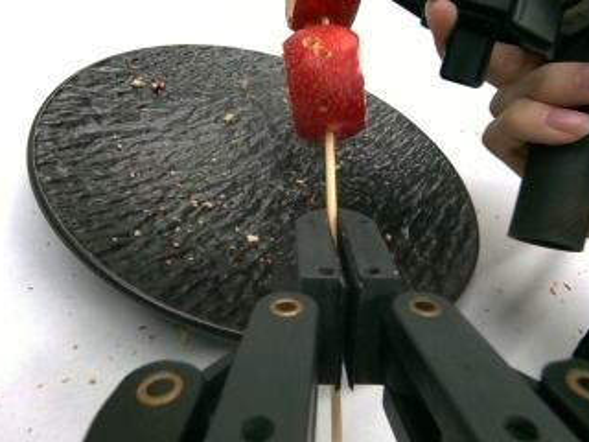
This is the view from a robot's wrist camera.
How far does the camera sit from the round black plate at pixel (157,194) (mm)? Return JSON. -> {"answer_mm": 165}
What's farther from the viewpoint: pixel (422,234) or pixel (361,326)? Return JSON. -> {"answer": "pixel (422,234)"}
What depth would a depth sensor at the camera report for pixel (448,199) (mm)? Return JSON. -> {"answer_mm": 210}
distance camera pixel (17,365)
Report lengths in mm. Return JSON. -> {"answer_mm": 118}
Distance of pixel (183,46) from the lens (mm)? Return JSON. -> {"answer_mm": 241}
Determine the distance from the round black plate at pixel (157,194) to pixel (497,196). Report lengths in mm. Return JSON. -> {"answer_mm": 219}
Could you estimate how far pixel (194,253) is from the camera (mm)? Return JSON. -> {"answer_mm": 148}
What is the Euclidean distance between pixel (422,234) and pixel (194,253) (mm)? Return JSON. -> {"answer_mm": 107}
